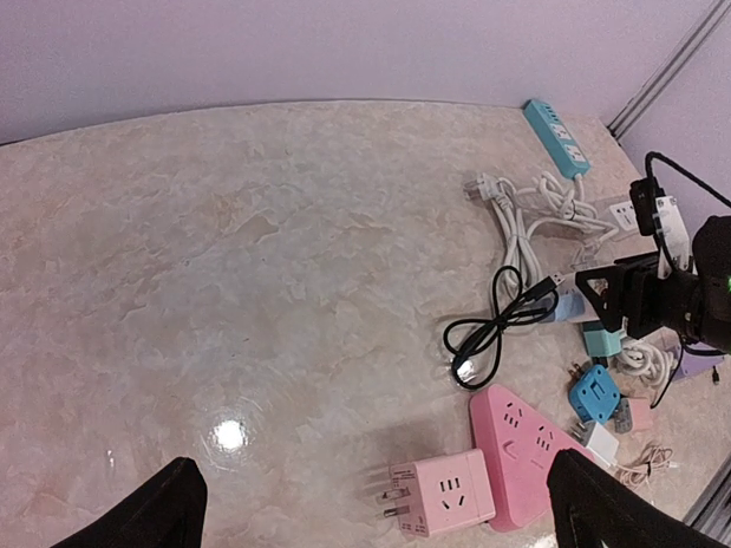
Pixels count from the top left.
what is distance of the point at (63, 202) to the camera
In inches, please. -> approximately 13.9 in
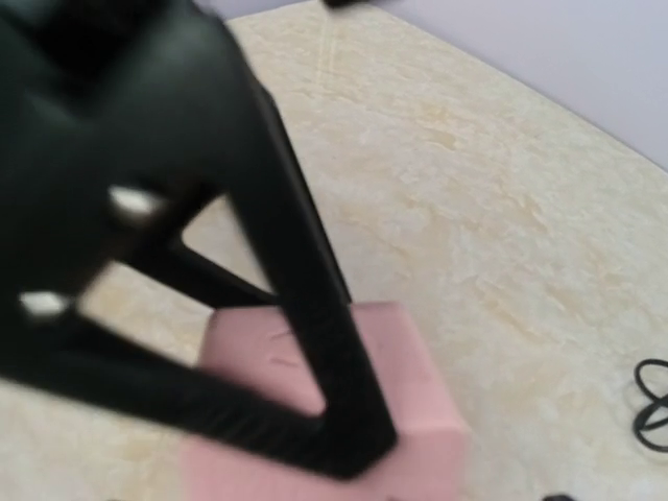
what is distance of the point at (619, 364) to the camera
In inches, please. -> approximately 13.7 in
